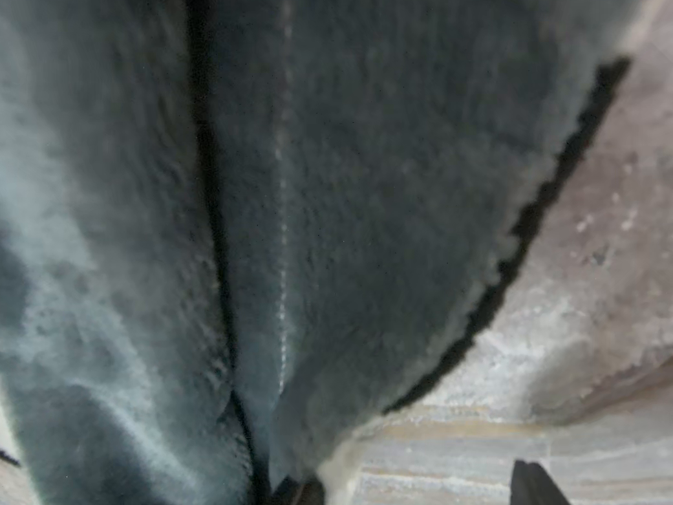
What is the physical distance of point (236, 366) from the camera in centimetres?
11.9

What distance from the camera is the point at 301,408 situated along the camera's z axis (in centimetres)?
10.1

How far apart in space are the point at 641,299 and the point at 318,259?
0.193ft

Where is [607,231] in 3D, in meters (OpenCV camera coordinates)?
(0.043, -0.003, 0.062)

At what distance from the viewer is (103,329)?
0.103 meters

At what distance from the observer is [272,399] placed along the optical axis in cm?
12.2

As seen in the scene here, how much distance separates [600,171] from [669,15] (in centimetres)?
2.0

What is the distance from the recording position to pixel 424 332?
77mm

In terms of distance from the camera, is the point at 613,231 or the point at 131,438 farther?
the point at 131,438

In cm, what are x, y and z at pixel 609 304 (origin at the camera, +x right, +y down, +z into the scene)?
(4.9, 0.9, 7.0)

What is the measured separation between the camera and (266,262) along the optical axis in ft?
0.307

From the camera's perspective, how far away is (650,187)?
0.055m

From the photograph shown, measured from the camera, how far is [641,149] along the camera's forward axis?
0.053 m

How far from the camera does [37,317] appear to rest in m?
0.111

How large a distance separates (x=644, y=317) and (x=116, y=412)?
0.422ft

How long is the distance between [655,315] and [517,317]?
24 mm

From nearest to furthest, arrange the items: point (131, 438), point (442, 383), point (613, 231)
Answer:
point (613, 231), point (442, 383), point (131, 438)

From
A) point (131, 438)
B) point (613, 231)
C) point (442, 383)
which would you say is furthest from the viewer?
point (131, 438)

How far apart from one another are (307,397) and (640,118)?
0.082 meters

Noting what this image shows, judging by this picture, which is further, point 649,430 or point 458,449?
point 458,449

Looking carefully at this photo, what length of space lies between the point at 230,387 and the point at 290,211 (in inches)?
2.33

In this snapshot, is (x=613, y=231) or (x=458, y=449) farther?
(x=458, y=449)

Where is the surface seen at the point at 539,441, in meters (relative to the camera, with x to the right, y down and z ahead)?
(0.050, 0.044, 0.100)
